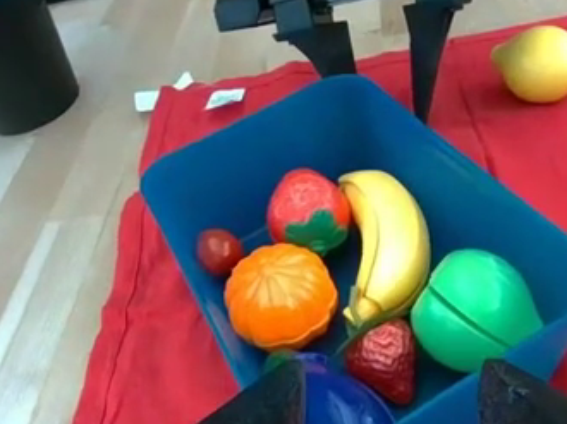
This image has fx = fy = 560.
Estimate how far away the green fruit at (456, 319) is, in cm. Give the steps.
Real span ≈ 4.7 cm
Edges: (421, 345), (518, 274)
Apparent span = √((518 - 421)² + (345 - 274)²) = 120 px
Distance from the camera = focal length · real span / apparent span = 560 · 4.7 / 120 = 21.9 cm
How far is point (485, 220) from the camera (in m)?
0.239
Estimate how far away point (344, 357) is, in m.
0.234
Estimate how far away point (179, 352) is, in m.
0.282
